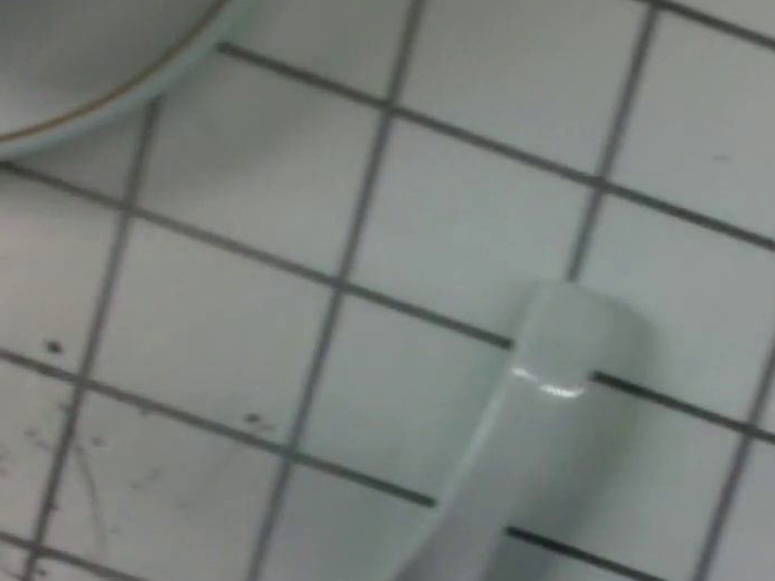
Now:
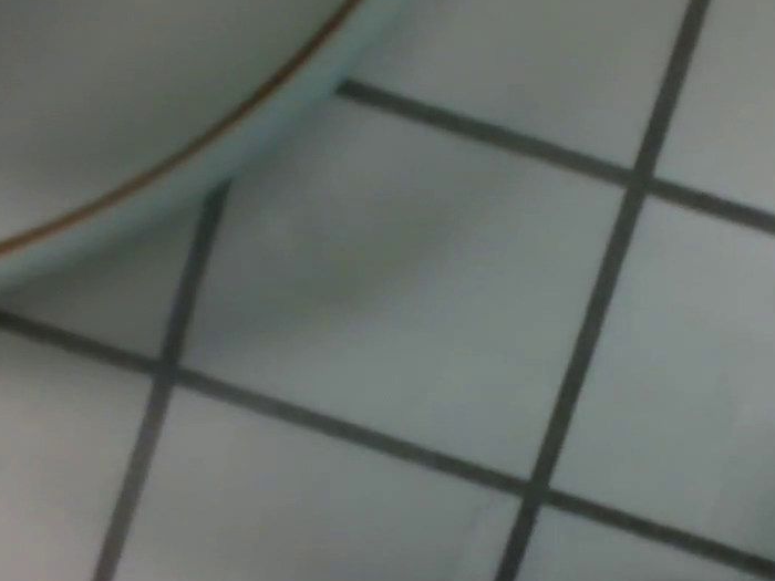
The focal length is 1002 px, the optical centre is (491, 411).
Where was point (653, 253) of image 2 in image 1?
[400, 146]
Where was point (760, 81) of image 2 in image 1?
[456, 49]
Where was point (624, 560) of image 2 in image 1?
[388, 319]
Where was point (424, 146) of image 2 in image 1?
[271, 83]
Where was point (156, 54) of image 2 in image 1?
[119, 32]
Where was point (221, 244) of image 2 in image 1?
[158, 137]
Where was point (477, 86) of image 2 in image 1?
[300, 49]
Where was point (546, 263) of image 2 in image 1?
[341, 151]
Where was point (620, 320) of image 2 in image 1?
[383, 183]
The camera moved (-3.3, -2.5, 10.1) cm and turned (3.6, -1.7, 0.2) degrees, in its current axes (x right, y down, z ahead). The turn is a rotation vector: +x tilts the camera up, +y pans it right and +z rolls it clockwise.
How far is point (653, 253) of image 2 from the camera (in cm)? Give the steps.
Same point in image 1: (400, 146)
Lens distortion: small
Corrected for the turn = (400, 146) rotated by (-3.6, 1.7, -0.2) degrees = (430, 213)
Parallax in x = 430 − 653 = -223 px
Pixels from centre = 430 − 491 = -61 px
Depth = (focal length × move right − pixels from centre × move ahead) / parallax = (1002 × (-3.3) − (-61) × 10.1) / (-223) = (-3306.6 − (-616.1)) / (-223) = -2690.5 / (-223) = 12.1 cm
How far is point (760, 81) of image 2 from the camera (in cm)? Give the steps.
Same point in image 1: (456, 49)
Lens distortion: small
Corrected for the turn = (456, 49) rotated by (-3.6, 1.7, -0.2) degrees = (485, 119)
Parallax in x = 485 − 760 = -275 px
Pixels from centre = 485 − 491 = -6 px
Depth = (focal length × move right − pixels from centre × move ahead) / parallax = (1002 × (-3.3) − (-6) × 10.1) / (-275) = (-3306.6 − (-60.6)) / (-275) = -3246 / (-275) = 11.8 cm
